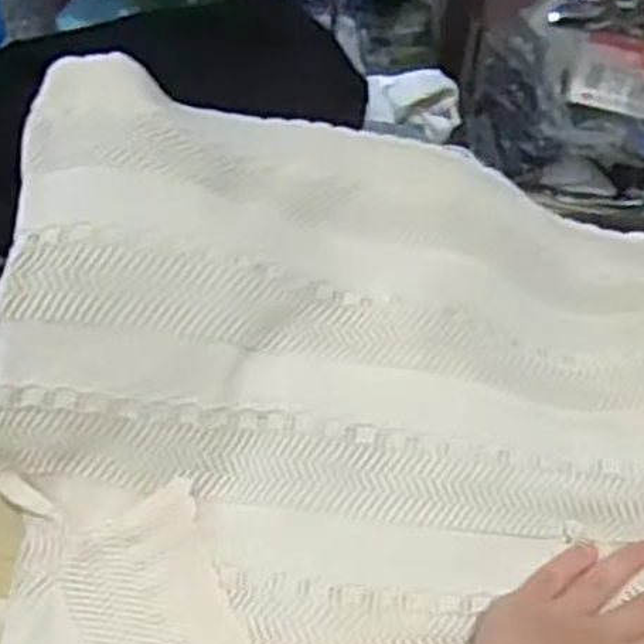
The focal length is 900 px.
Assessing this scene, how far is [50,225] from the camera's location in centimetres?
44.4

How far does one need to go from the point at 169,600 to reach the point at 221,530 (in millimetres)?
43

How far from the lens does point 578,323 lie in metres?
0.515

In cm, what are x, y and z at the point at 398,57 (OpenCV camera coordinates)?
(4.9, -17.3, 63.1)

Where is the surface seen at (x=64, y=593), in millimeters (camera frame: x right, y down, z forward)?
(-125, 131, 414)

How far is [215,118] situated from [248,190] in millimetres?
47

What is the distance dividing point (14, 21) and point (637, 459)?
503mm

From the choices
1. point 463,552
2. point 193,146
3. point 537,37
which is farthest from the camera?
point 537,37

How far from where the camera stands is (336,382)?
45.3 centimetres

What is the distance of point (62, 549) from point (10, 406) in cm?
7.5

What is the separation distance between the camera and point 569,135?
622mm

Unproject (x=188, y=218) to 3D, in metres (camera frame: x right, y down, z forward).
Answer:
(-0.067, -0.050, 0.455)

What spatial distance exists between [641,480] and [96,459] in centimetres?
27.5

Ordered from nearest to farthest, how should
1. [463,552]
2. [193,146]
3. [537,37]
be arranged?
[463,552], [193,146], [537,37]

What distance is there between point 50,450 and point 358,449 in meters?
0.154

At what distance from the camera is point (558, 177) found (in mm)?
645

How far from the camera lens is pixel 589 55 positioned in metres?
0.591

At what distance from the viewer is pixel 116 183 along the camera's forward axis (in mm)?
454

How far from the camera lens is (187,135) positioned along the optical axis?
19.05 inches

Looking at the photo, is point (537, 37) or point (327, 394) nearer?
point (327, 394)

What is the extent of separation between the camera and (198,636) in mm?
403

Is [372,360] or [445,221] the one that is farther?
[445,221]

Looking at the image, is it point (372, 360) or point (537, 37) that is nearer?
point (372, 360)
